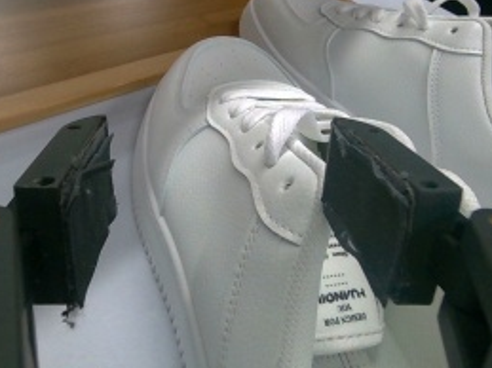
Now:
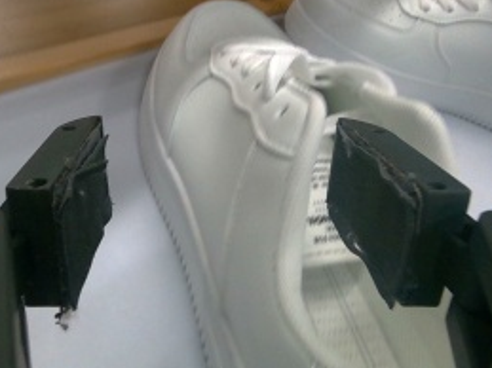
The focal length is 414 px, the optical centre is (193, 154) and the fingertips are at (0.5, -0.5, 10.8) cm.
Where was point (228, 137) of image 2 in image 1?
[225, 202]
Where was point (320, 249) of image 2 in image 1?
[332, 334]
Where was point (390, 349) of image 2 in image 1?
out of view
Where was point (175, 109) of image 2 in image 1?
[169, 161]
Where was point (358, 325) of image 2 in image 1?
out of view
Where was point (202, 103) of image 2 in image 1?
[197, 157]
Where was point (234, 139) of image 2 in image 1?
[232, 204]
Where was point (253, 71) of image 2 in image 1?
[254, 125]
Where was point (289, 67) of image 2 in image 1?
[296, 125]
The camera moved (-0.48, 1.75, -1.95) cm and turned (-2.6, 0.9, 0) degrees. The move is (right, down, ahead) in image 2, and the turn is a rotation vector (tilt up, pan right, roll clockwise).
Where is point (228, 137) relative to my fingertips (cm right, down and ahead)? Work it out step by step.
Same point in image 1: (225, 202)
Lens distortion: small
With the camera's turn undone = (225, 202) rotated by (2.6, -0.9, 0) degrees = (218, 183)
Parallax in y = 183 - 137 = 46 px
Pixels from centre = 183 - 154 = 29 px
Depth = (focal length × move down - pixels from centre × move ahead) / parallax = (414 × 1.75 - 29 × (-1.95)) / 46 = (724.5 - (-56.55)) / 46 = 781.05 / 46 = 17.0 cm
Right of the camera = (x - centre x) × depth / focal length = (228 - 193) × 17.0 / 414 = 1.4 cm
Down from the camera = (y - centre y) × depth / focal length = (137 - 154) × 17.0 / 414 = -0.7 cm
From the fingertips = (right, down, depth) - fingertips = (1.4, -0.7, 17.0) - (0.5, -0.5, 10.8) = (0.9, -0.2, 6.2) cm
Between the fingers? no
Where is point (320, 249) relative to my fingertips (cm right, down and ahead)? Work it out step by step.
Same point in image 1: (332, 334)
Lens distortion: small
With the camera's turn undone = (332, 334) rotated by (2.6, -0.9, 0) degrees = (322, 311)
Parallax in y = 311 - 249 = 62 px
Pixels from centre = 311 - 154 = 157 px
Depth = (focal length × move down - pixels from centre × move ahead) / parallax = (414 × 1.75 - 157 × (-1.95)) / 62 = (724.5 - (-306.15)) / 62 = 1030.65 / 62 = 16.6 cm
Right of the camera = (x - centre x) × depth / focal length = (320 - 193) × 16.6 / 414 = 5.1 cm
Down from the camera = (y - centre y) × depth / focal length = (249 - 154) × 16.6 / 414 = 3.8 cm
From the fingertips = (right, down, depth) - fingertips = (5.1, 3.8, 16.6) - (0.5, -0.5, 10.8) = (4.6, 4.3, 5.8) cm
Between the fingers? no
